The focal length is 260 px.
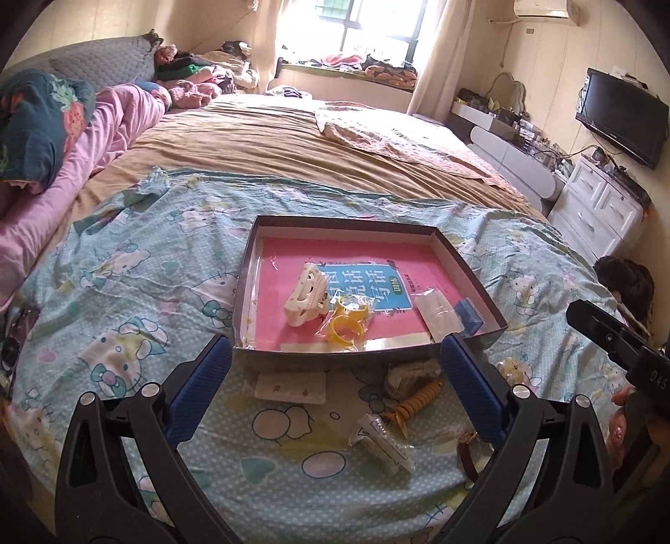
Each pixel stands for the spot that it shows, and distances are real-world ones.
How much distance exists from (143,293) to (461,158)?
1.17 meters

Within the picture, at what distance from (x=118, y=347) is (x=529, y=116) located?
9.178ft

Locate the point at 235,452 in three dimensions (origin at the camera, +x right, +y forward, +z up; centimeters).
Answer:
(-8.3, 16.4, -15.6)

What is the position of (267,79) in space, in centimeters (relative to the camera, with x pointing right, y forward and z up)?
(-61.7, 185.8, 172.7)

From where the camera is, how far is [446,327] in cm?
27.7

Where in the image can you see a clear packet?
(438, 314)

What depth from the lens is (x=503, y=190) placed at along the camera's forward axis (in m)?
0.79

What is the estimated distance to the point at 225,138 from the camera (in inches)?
27.23

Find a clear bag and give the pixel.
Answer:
(381, 444)

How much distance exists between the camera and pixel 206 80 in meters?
1.33

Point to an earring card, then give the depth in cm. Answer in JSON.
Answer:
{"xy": [290, 387], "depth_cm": 21.3}

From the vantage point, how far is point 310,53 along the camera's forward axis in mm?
2183

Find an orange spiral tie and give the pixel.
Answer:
(415, 402)

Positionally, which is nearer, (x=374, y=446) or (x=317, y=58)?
(x=374, y=446)

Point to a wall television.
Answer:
(620, 113)

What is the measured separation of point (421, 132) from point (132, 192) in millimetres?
1306

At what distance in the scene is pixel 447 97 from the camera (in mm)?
2157

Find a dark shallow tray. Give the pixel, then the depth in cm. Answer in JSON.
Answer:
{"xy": [369, 356], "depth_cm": 21.6}

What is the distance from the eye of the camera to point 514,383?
238 mm

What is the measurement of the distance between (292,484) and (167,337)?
0.19 meters

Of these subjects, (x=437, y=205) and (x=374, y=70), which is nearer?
(x=437, y=205)

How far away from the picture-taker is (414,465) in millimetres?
169

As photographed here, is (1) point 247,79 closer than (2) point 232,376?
No
